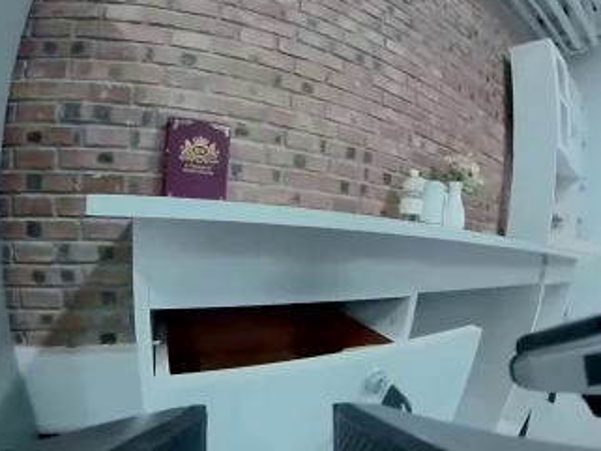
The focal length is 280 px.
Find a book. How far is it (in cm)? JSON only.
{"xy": [199, 158], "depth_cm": 66.7}
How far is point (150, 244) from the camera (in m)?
0.212
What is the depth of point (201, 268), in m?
0.231
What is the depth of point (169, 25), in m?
0.600
